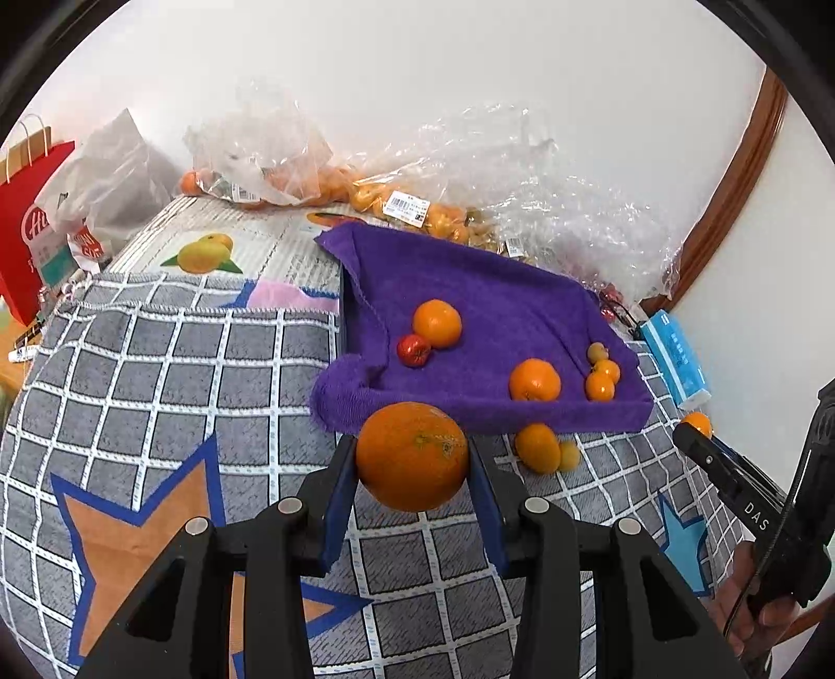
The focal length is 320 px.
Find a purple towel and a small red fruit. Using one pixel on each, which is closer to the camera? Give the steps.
Purple towel: pixel (486, 313), depth ≈ 32.5 cm
Small red fruit: pixel (414, 350), depth ≈ 23.2 cm
Depths: 23.2 < 32.5
Answer: small red fruit
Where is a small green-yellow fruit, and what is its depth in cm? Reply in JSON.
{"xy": [569, 456], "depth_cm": 22.3}
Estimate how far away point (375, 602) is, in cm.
13.2
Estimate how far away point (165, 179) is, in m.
0.358
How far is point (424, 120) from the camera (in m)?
0.344
